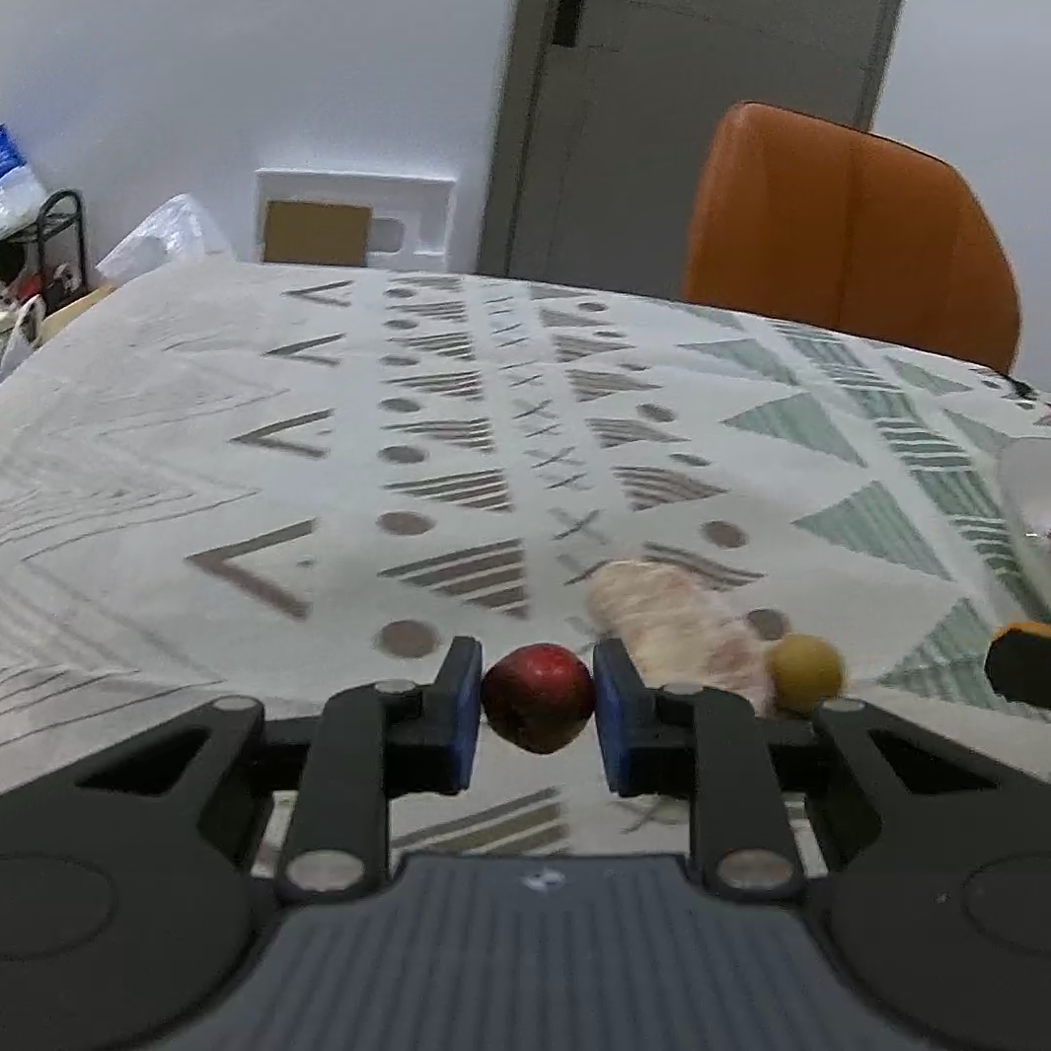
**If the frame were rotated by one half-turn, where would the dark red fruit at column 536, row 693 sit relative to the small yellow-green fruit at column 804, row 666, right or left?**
right

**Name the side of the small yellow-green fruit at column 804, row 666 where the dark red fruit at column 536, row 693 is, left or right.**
left

